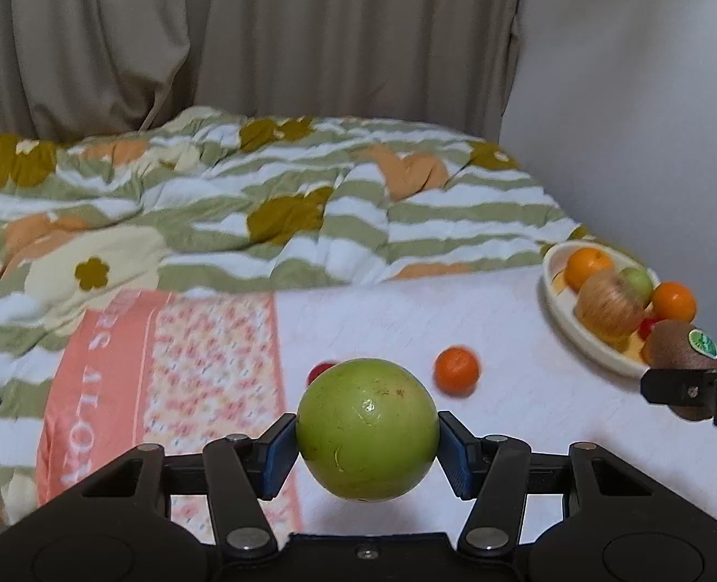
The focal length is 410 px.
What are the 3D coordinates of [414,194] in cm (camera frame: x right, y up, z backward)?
(12.8, 22.5, -92.1)

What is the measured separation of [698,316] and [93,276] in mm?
1255

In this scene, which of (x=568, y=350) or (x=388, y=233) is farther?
(x=388, y=233)

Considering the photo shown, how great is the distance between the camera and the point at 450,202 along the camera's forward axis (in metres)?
0.916

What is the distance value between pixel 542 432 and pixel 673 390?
0.157 meters

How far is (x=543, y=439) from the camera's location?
10.99 inches

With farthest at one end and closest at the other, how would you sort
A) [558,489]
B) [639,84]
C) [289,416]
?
[639,84] > [289,416] > [558,489]

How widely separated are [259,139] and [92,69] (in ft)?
2.037

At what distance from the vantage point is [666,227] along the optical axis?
2.531ft

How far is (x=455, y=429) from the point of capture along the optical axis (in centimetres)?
12.3

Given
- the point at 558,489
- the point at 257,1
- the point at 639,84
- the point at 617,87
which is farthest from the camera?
the point at 257,1

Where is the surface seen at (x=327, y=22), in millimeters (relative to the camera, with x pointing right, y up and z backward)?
(-104, 886, -1118)

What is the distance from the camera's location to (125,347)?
0.300 meters

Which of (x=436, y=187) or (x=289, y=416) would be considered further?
(x=436, y=187)

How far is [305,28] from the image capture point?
3.689ft

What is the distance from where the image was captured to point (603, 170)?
37.34 inches

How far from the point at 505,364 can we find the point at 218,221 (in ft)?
1.975

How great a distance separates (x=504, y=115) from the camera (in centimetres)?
133.5

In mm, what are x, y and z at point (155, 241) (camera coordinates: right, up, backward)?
(-364, 95, -662)

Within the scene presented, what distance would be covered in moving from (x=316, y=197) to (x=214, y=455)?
2.564 feet

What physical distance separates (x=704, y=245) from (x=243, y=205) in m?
1.017

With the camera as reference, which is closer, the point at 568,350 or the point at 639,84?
the point at 568,350

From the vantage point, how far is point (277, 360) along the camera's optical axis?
314 mm
